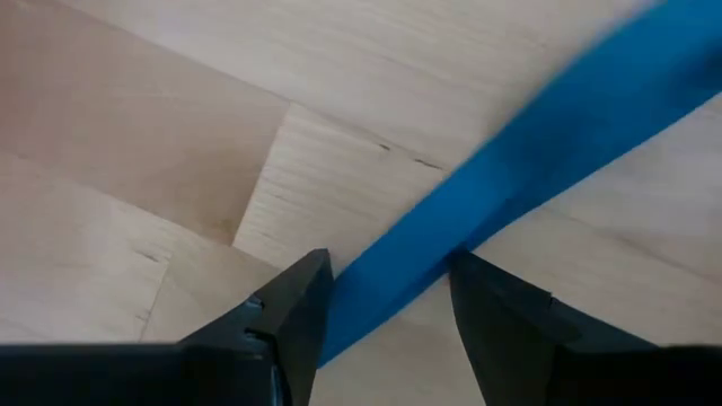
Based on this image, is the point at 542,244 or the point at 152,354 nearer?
the point at 152,354

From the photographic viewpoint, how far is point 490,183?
10.1cm

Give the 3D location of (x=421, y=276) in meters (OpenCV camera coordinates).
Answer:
(0.017, 0.021, 0.103)

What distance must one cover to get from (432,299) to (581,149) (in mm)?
58

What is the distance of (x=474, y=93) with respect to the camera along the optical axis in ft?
0.347

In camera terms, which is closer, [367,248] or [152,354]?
[152,354]

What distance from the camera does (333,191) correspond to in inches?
4.26

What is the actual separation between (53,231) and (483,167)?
130 millimetres

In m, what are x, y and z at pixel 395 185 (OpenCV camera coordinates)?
(0.010, -0.005, 0.108)

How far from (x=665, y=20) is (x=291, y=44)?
0.101 metres

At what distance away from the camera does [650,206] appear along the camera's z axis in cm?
10.2

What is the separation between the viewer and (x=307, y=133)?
0.354 ft

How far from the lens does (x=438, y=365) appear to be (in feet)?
0.351

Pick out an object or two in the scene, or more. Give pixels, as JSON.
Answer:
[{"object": "blue band", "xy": [530, 169]}]

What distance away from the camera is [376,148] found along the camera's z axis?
0.107 meters

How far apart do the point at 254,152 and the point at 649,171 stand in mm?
112

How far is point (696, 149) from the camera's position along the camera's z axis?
100 millimetres
